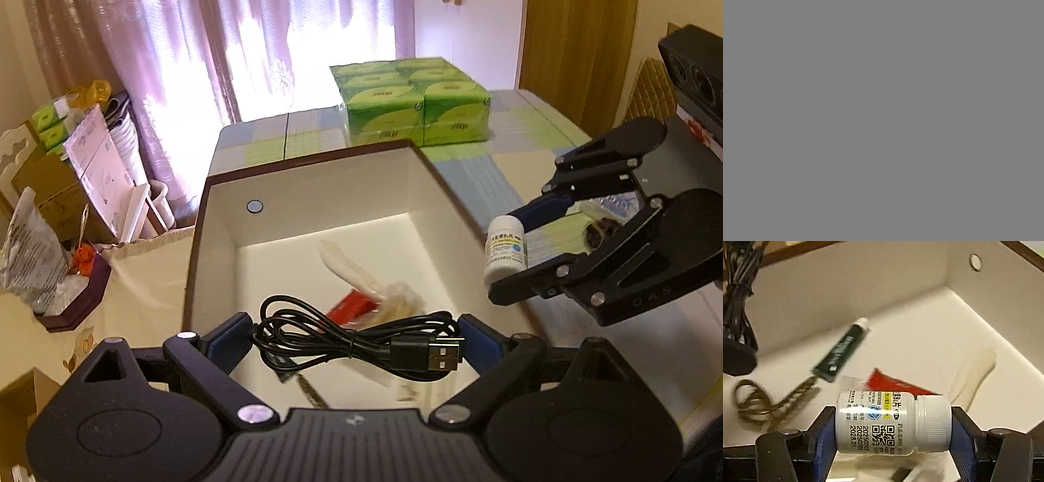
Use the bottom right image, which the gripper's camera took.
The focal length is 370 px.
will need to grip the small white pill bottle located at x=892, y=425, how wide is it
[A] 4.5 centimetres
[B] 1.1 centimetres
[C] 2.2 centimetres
[C]
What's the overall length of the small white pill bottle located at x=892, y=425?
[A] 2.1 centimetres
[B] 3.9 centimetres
[B]
